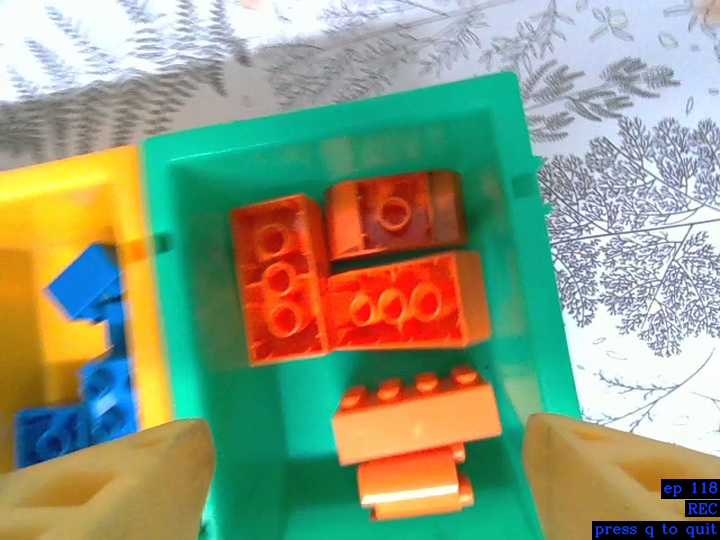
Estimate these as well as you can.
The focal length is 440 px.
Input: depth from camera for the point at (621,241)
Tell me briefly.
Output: I'd say 19.8cm.
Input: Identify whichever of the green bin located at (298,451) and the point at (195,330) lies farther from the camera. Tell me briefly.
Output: I'd go with the green bin located at (298,451).
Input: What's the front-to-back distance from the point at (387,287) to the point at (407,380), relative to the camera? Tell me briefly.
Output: 2.7cm, approximately.
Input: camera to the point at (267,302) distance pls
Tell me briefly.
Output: I'd say 17.6cm.
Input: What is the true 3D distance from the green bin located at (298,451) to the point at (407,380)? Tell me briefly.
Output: approx 6.1cm
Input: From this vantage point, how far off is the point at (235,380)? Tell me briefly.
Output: Around 15.9cm.
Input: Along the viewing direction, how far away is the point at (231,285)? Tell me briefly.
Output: The depth is 16.9cm.
